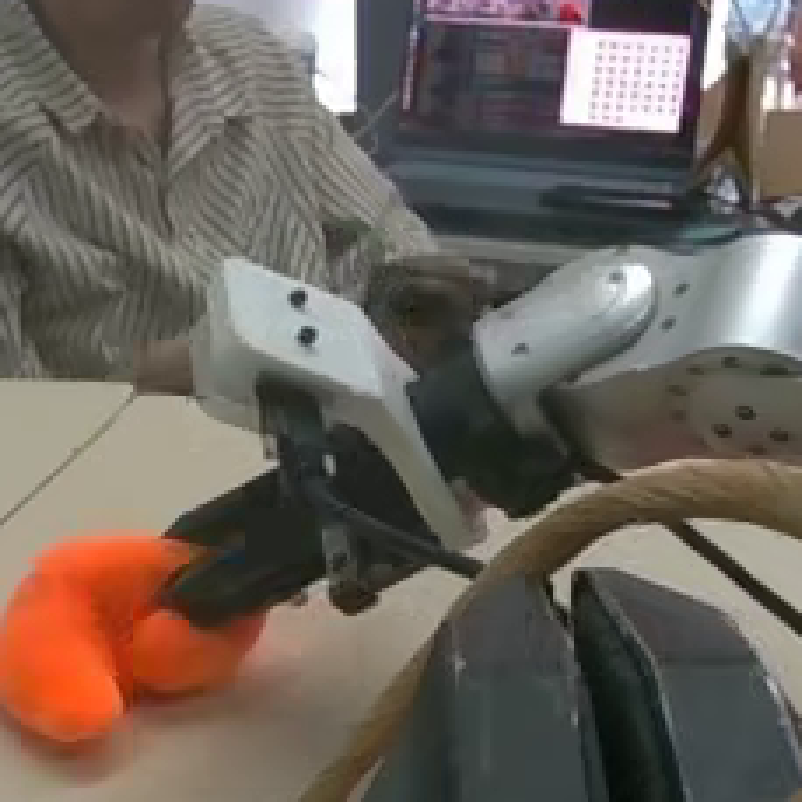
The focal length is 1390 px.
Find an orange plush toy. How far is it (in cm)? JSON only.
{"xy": [82, 646], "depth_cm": 46.7}
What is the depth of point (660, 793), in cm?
6.9
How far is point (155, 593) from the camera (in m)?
0.48
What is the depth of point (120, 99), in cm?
101.2
